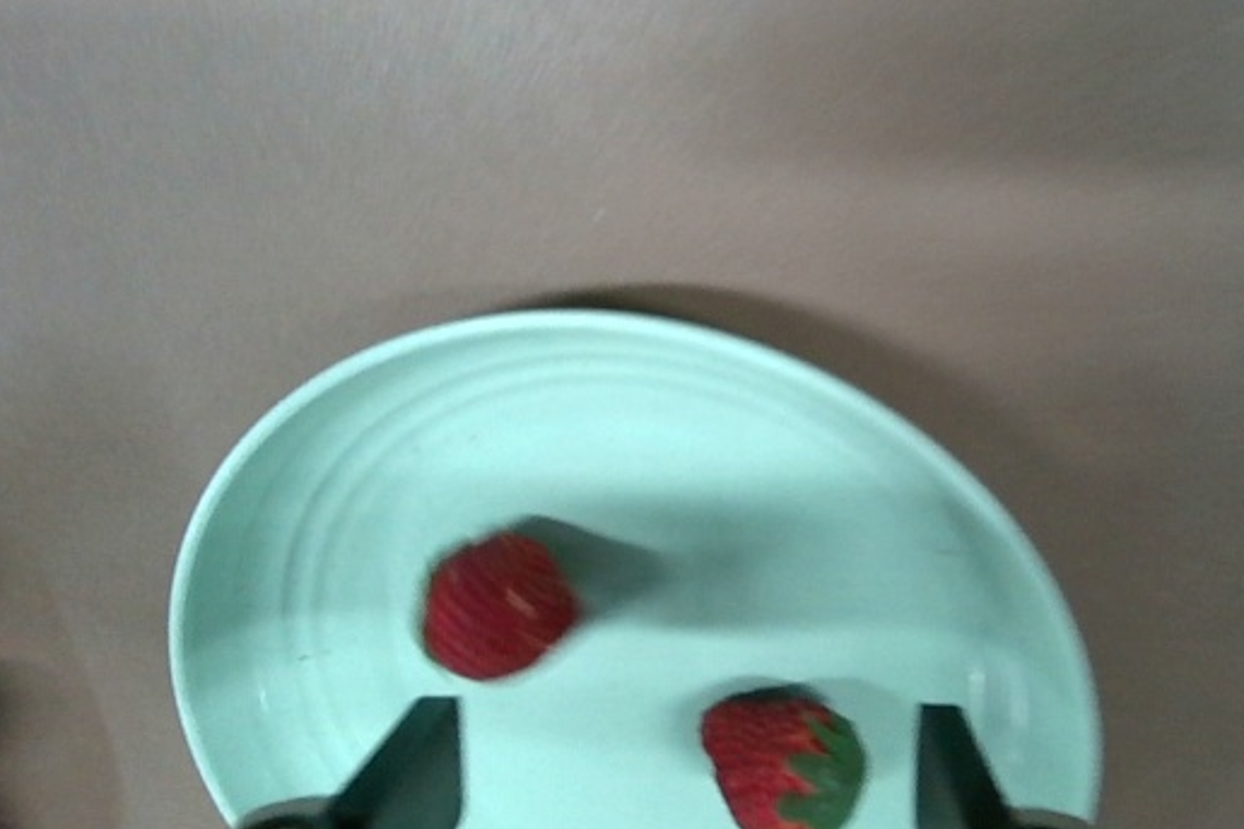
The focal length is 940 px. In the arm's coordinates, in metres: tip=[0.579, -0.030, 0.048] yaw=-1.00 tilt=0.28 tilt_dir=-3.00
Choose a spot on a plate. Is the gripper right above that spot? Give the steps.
Plate: at (832, 557)
Spot straight below the gripper: (723, 634)
Offset right in the image: about 0.023 m
Offset up in the image: about 0.022 m
Image right, in the arm's axes = (cos(yaw), sin(yaw)) = (cos(-1.00), sin(-1.00)) = (0.540, -0.841)
Image up, in the arm's axes = (-sin(yaw), cos(yaw)) = (0.841, 0.540)
Move = offset right * image right + offset up * image up = 0.023 * (0.540, -0.841) + 0.022 * (0.841, 0.540) = (0.031, -0.007) m
Target = tip + move = (0.579, -0.030) + (0.031, -0.007) = (0.610, -0.037) m
Length of the move = sqrt(0.031^2 + (-0.007)^2) = 0.032 m
Lined up (within 0.02 m)? 0.032 >= 0.02, so no
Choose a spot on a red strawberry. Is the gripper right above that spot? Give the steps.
Red strawberry: at (784, 755)
Spot straight below the gripper: (723, 634)
Offset right in the image: about 0.015 m
Offset up in the image: about -0.013 m
Image right, in the arm's axes = (cos(yaw), sin(yaw)) = (cos(-1.00), sin(-1.00)) = (0.540, -0.841)
Image up, in the arm's axes = (-sin(yaw), cos(yaw)) = (0.841, 0.540)
Move = offset right * image right + offset up * image up = 0.015 * (0.540, -0.841) + (-0.013) * (0.841, 0.540) = (-0.003, -0.020) m
Target = tip + move = (0.579, -0.030) + (-0.003, -0.020) = (0.576, -0.050) m
Length of the move = sqrt((-0.003)^2 + (-0.020)^2) = 0.02022 m
Lined up (within 0.02 m)? 0.02022 >= 0.02, so no
